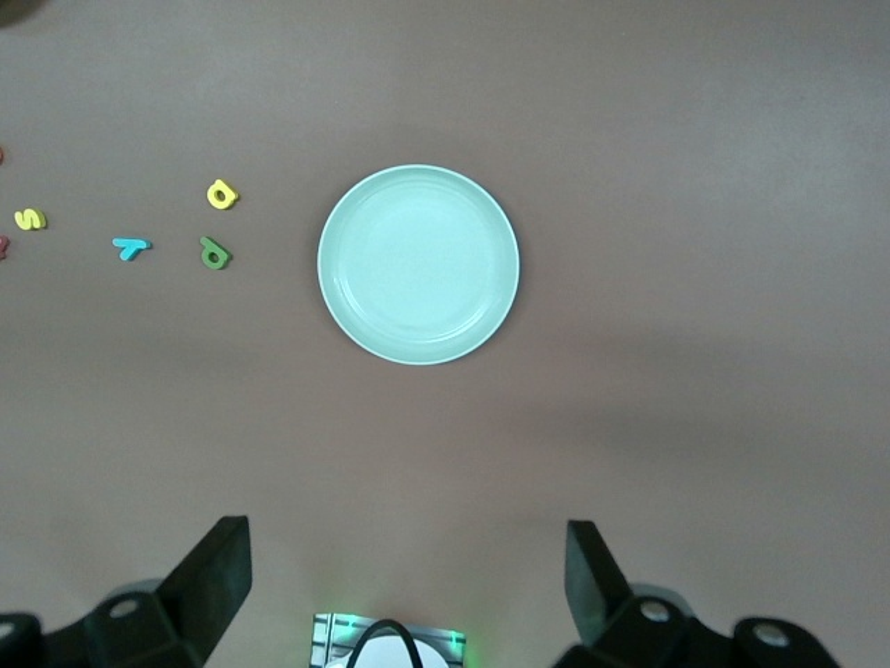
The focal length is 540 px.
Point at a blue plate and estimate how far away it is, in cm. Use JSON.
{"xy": [419, 253], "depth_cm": 54.8}
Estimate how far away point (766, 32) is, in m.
0.490
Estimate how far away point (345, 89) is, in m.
0.511
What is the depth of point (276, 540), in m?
0.657
